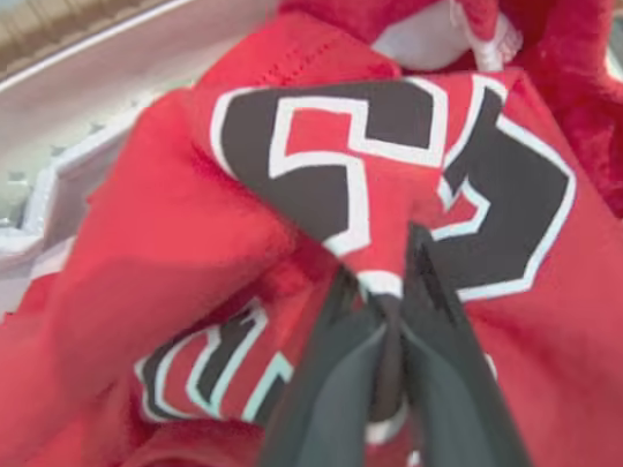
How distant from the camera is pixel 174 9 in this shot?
0.593 feet

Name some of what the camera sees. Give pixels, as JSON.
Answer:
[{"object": "jersey", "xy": [192, 238]}]

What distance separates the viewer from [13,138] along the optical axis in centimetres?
17.9

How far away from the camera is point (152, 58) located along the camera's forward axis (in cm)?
19.0

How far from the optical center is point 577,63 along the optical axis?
0.156 metres

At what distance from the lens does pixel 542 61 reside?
6.23 inches

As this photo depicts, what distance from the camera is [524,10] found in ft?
0.493

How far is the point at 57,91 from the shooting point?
17.9cm

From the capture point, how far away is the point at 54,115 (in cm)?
18.3

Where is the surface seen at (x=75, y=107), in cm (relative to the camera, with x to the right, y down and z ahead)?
(-7.3, -4.0, 18.6)

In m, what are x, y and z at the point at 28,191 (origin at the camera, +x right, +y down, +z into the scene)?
(-0.089, -0.013, 0.188)
